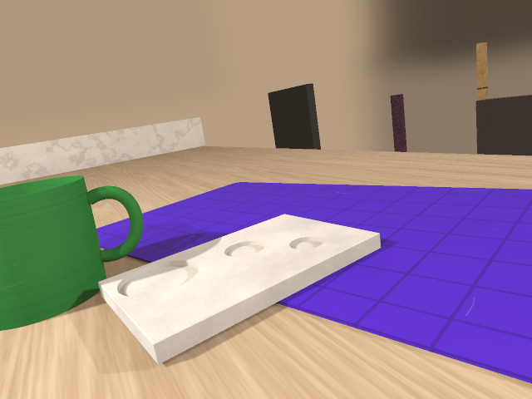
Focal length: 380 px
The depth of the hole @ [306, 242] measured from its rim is 4 mm.
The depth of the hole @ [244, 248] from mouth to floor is 4 mm.
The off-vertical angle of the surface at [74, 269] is 3 degrees.
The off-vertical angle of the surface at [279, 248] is 90 degrees.
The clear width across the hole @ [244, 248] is 31 mm.
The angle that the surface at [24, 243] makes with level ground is 88 degrees.
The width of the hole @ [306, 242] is 25 mm.
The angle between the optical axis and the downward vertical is 77 degrees.
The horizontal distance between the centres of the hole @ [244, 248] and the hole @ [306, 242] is 46 mm.
